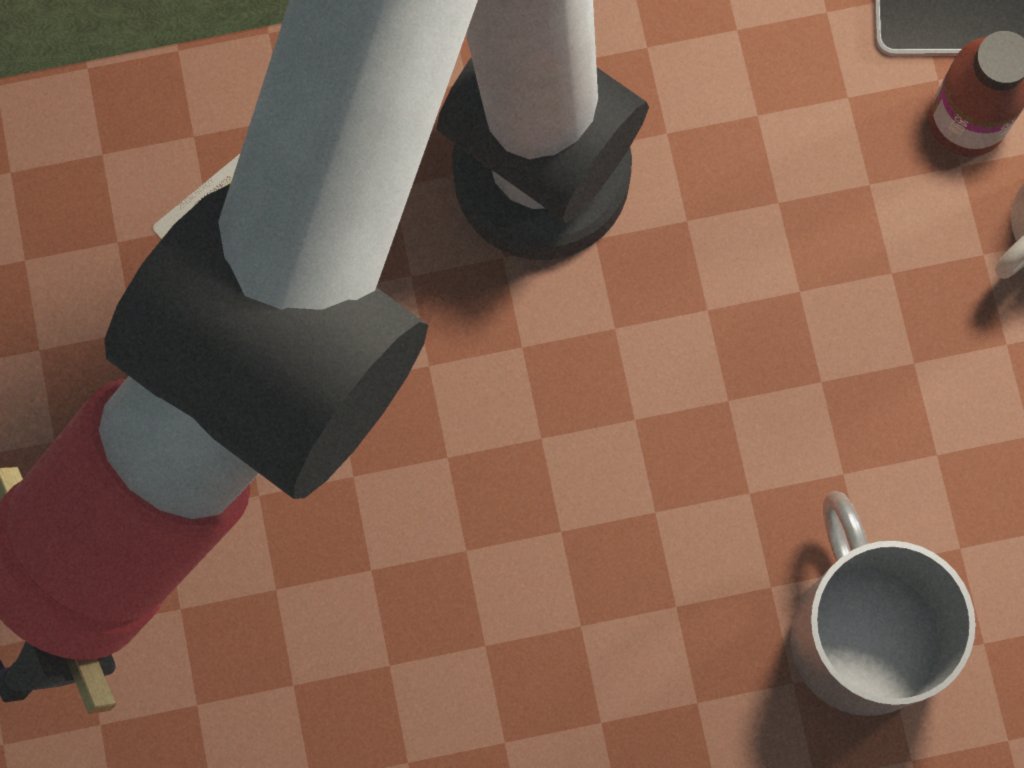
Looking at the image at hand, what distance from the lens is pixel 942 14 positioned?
51.32 inches

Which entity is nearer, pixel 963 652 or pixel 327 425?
pixel 327 425

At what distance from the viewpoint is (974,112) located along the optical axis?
4.019 ft

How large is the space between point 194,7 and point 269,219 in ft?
4.725

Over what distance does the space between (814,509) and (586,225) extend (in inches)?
8.19

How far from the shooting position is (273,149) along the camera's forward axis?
29.06 inches

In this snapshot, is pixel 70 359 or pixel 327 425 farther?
pixel 70 359

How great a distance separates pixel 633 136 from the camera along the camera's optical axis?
3.957 ft

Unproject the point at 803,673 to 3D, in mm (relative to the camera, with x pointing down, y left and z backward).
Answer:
(161, -162, -1216)

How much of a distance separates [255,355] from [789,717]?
56.9 cm

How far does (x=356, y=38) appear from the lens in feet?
2.352

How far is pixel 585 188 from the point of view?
117.8cm

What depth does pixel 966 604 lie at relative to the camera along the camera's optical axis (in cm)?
114.3

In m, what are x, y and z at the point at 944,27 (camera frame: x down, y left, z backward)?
(-0.212, -0.257, -1.302)

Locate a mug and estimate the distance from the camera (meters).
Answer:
(880, 621), 1.232 meters

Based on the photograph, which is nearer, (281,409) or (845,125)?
(281,409)

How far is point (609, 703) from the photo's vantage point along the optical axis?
1228mm

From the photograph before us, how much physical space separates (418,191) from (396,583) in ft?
0.762
